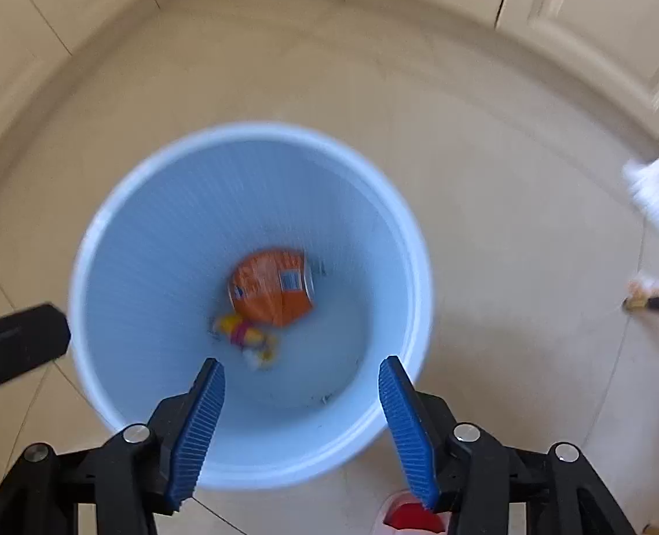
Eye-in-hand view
[INFO] the spot at column 177, row 150 depth (from camera): 23.4 cm.
[INFO] distance from camera to the spot at column 15, row 360: 6.9 cm.
[INFO] estimated depth of the spot at column 297, row 294: 42.6 cm.
[INFO] the spot at column 120, row 191 distance from lens: 22.7 cm.
[INFO] the spot at column 573, row 191 camera depth: 51.2 cm.
[INFO] the spot at column 477, row 223 depth (from camera): 49.6 cm.
[INFO] sensor-to-spot at column 353, row 423 distance: 20.1 cm.
